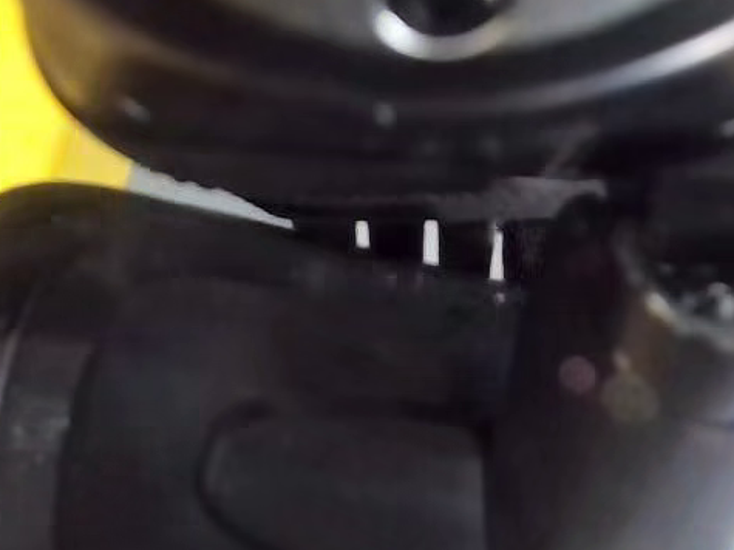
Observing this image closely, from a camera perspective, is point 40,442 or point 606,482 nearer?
point 606,482

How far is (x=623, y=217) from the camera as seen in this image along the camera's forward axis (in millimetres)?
50

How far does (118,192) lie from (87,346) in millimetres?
34

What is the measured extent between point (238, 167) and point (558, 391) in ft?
0.167

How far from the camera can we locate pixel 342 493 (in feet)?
0.307

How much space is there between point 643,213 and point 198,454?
89 millimetres

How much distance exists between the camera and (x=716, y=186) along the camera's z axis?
4.7 cm

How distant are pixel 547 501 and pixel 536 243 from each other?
0.139ft

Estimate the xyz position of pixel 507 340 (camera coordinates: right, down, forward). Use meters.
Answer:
(0.027, 0.012, 0.085)

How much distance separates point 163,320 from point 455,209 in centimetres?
6.7

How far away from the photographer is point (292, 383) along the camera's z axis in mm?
91

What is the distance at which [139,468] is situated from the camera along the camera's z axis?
0.094 metres

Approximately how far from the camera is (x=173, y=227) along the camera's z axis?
107mm

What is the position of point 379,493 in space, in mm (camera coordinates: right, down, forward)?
(2, 45, 92)

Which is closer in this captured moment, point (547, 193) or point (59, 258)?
point (547, 193)

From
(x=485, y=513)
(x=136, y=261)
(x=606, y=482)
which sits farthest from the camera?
(x=136, y=261)

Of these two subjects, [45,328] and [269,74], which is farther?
[45,328]

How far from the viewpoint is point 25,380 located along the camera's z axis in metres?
0.102

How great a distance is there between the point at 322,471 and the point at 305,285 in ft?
0.126

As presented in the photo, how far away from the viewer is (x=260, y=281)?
99 millimetres

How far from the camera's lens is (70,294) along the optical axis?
0.104 m

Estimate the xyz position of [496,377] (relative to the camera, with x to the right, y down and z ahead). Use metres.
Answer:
(0.025, 0.020, 0.086)

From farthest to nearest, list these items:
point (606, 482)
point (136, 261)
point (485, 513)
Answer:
1. point (136, 261)
2. point (485, 513)
3. point (606, 482)
